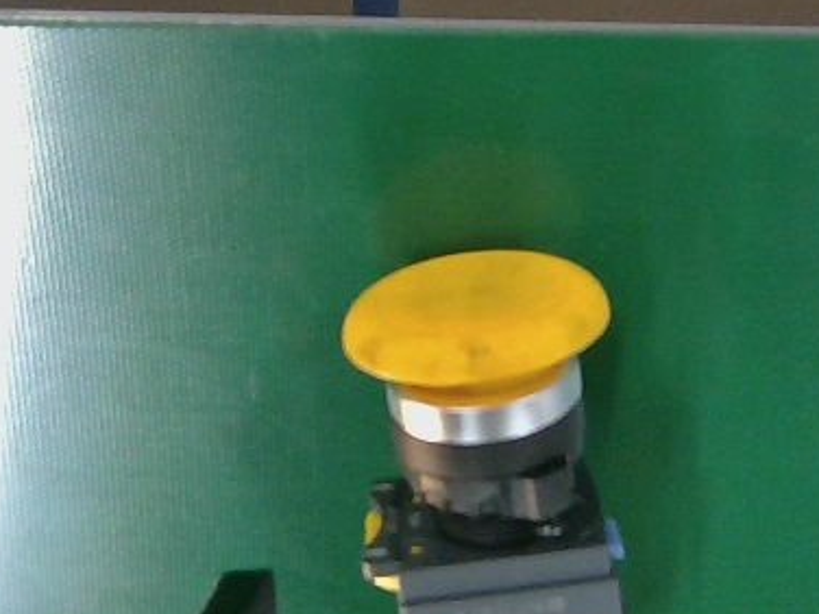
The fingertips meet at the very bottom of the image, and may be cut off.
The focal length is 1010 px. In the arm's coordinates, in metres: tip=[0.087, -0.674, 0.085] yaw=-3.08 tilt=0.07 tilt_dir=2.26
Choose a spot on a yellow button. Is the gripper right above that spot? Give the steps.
Yellow button: pixel (467, 327)
Spot straight below the gripper: (577, 584)
Error right in the image ≈ -0.016 m
Error up in the image ≈ 0.042 m
Image right, in the arm's axes = (cos(yaw), sin(yaw)) = (cos(-3.08), sin(-3.08)) = (-0.998, -0.062)
Image up, in the arm's axes = (-sin(yaw), cos(yaw)) = (0.062, -0.998)
Move = error right × image right + error up × image up = -0.016 × (-0.998, -0.062) + 0.042 × (0.062, -0.998) = (0.019, -0.041) m
New position = tip + move = (0.087, -0.674) + (0.019, -0.041) = (0.106, -0.715) m
Length of the move = √(0.019² + (-0.041)²) = 0.045 m
Lined up (within 0.02 m)? 0.045 ≥ 0.02, so no
